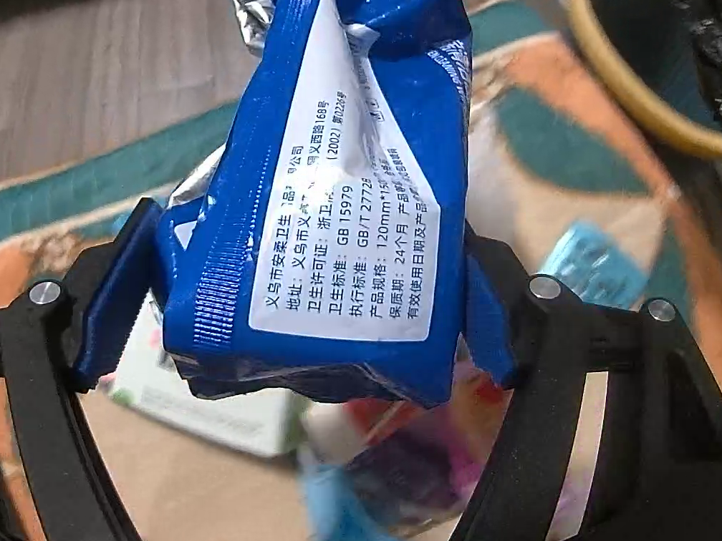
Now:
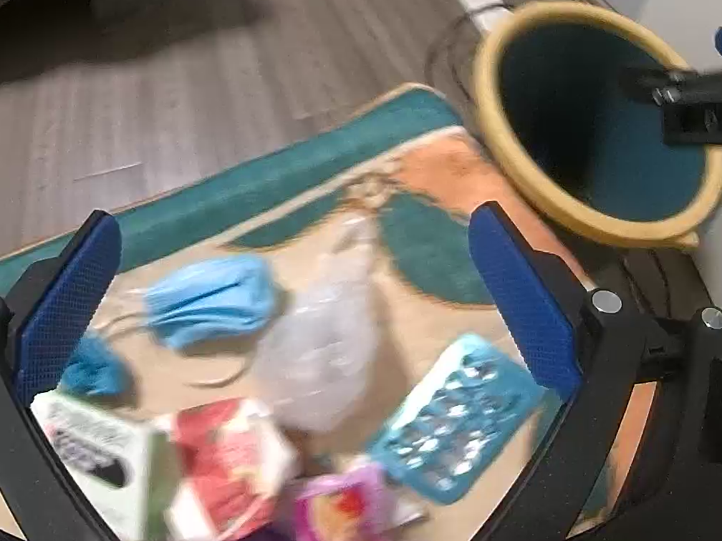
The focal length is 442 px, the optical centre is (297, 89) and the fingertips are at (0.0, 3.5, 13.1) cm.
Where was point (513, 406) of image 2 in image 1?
[624, 290]
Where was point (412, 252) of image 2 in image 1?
[528, 140]
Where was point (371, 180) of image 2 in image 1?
[488, 71]
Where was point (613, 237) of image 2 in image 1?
[693, 146]
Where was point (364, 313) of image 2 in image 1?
[488, 194]
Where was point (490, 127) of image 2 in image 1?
[586, 35]
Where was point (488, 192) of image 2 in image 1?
[586, 94]
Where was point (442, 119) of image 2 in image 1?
[541, 27]
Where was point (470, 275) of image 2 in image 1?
[579, 165]
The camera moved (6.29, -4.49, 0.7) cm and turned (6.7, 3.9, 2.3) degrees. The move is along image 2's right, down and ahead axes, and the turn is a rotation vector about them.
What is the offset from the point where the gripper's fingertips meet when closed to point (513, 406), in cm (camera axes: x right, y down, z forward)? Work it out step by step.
In image 1: (624, 290)
Lens distortion: too large to triangulate
Estimated depth ≈ 18.0 cm
Right of the camera ≈ 12.3 cm
Down from the camera ≈ 18.0 cm
From the fingertips = (right, down, depth) - fingertips = (12.3, 18.0, 18.0) - (0.0, 3.5, 13.1) = (12.3, 14.5, 4.9) cm
Between the fingers? no
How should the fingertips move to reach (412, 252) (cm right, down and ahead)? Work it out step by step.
In image 1: (528, 140)
Lens distortion: too large to triangulate
Estimated depth ≈ 26.0 cm
Right of the camera ≈ 7.3 cm
Down from the camera ≈ 10.4 cm
From the fingertips = (right, down, depth) - fingertips = (7.3, 10.4, 26.0) - (0.0, 3.5, 13.1) = (7.3, 6.9, 12.9) cm
Between the fingers? no
